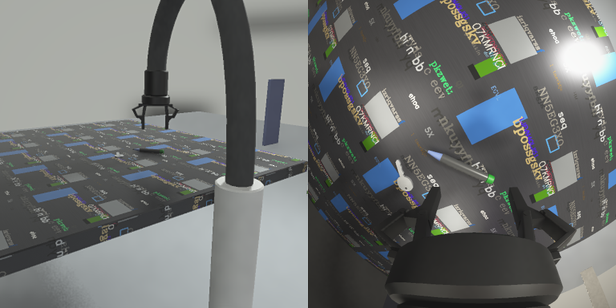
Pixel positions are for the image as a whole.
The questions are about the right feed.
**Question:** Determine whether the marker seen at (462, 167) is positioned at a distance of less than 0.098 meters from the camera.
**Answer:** no

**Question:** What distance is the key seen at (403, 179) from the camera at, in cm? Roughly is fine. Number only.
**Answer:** 21

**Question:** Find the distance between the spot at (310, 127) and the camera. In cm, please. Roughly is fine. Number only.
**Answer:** 20

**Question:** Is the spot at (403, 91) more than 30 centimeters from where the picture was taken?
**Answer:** no

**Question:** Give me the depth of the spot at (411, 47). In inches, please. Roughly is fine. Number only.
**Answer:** 6

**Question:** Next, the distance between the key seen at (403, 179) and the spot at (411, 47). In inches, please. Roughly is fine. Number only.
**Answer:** 7

